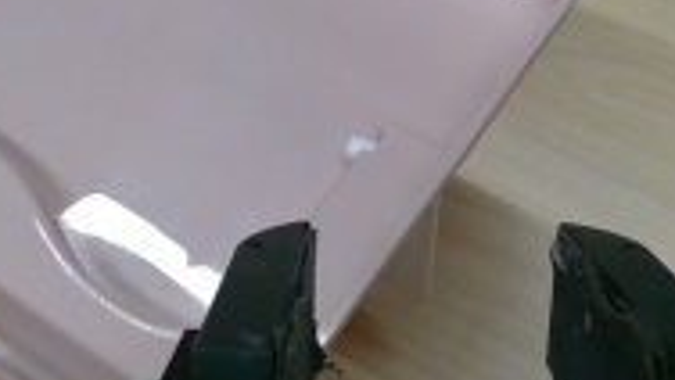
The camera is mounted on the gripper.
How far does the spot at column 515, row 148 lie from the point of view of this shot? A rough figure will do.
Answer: 27 cm
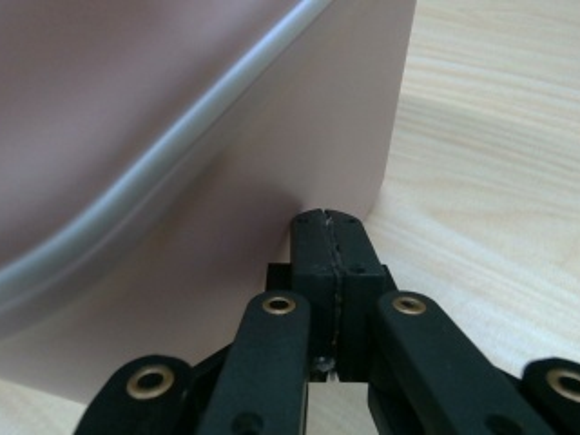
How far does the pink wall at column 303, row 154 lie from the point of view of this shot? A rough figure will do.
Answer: 10 cm
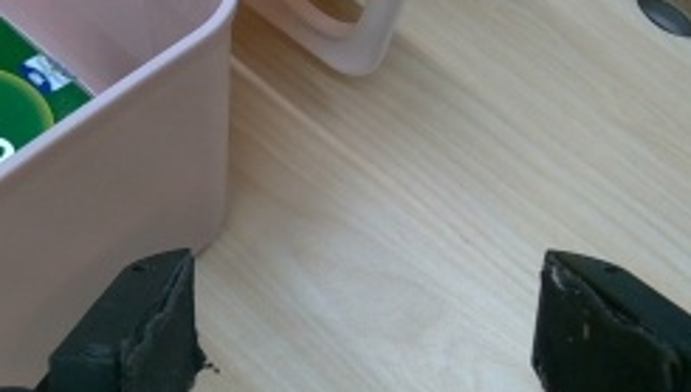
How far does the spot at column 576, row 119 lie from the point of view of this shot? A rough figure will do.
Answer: 32 cm
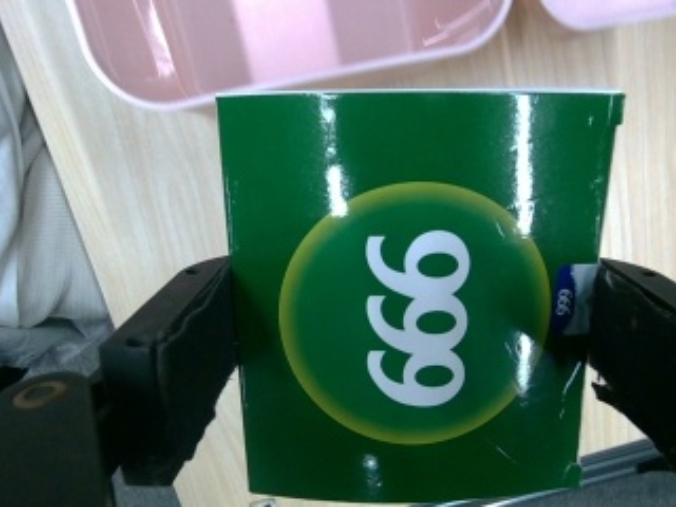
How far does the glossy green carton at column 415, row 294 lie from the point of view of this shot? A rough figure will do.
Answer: 9 cm
